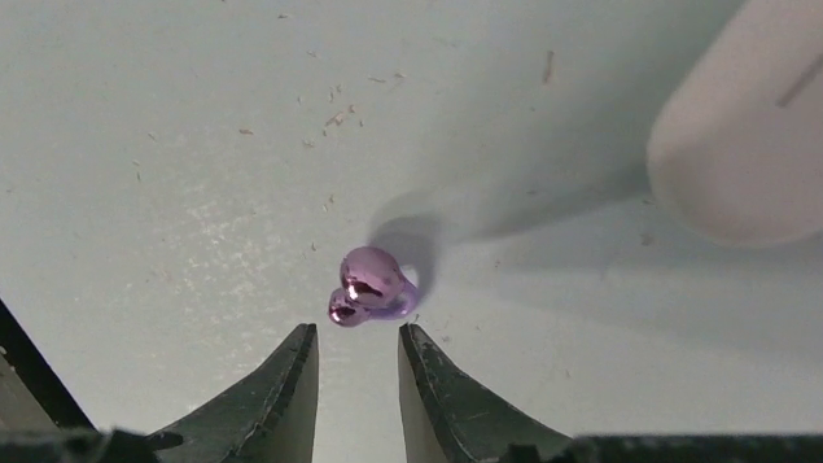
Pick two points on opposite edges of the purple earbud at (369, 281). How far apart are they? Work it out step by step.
True size ≈ 2.3 cm
Opposite edges: (363, 246), (376, 318)
Size in the image = √((376 − 363)² + (318 − 246)²) = 73 px
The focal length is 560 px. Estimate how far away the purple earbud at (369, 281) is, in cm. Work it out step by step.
Distance = focal length × true size ÷ size in the image = 560 × 2.3 ÷ 73 = 17.6 cm
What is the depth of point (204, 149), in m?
0.170
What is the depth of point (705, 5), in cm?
11.1
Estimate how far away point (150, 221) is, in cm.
19.2
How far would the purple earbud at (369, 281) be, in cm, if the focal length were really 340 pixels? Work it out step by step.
Distance = focal length × true size ÷ size in the image = 340 × 2.3 ÷ 73 = 10.7 cm
